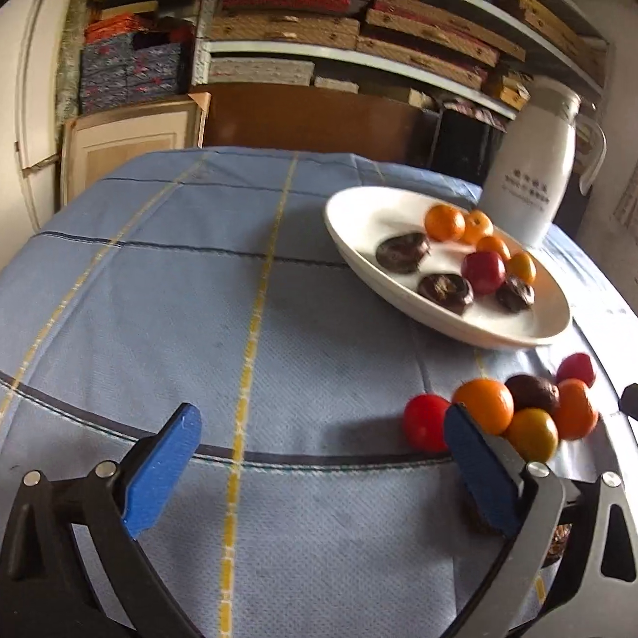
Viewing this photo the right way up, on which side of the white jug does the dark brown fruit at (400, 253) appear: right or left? left
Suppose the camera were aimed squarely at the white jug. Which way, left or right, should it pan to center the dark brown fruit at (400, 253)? left
